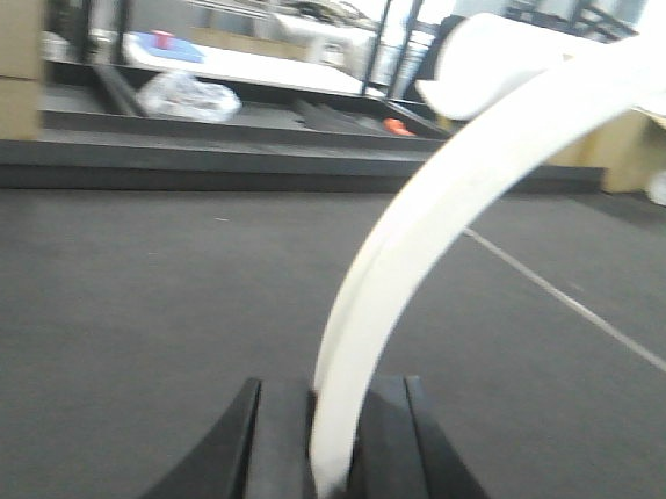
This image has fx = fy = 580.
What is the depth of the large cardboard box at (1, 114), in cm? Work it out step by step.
Actual span ≈ 9.1 cm
Endpoints: (1, 78), (1, 138)
Span in the image = 138 - 78 = 60 px
Depth = focal length * actual span / span in the image = 580 * 9.1 / 60 = 88.0 cm
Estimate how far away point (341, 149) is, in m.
1.441
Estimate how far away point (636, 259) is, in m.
1.368
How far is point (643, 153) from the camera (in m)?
1.624
